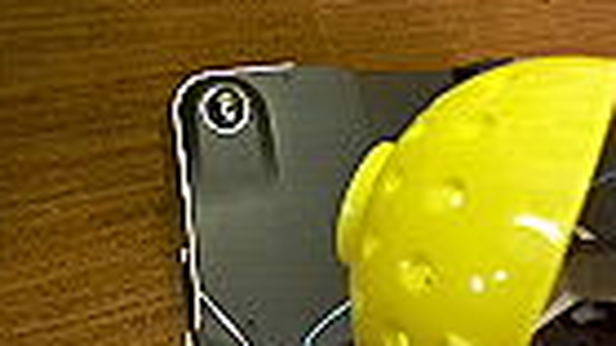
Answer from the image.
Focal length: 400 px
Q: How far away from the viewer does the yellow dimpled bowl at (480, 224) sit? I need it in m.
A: 0.073 m
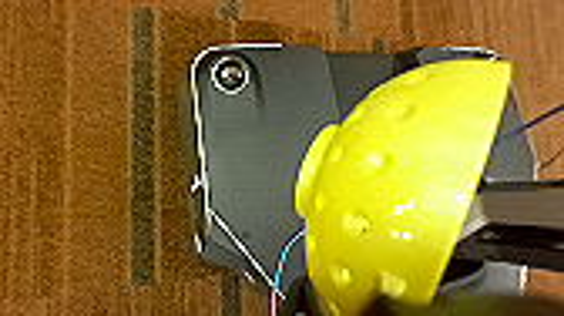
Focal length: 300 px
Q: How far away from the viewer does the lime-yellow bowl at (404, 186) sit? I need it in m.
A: 0.080 m
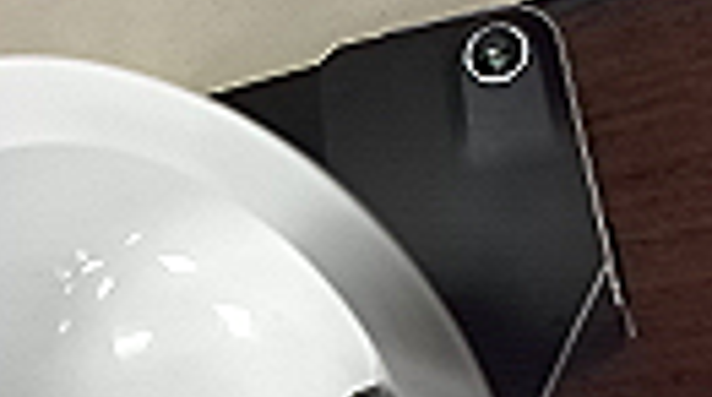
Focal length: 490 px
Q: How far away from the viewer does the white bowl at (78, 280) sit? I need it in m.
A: 0.162 m
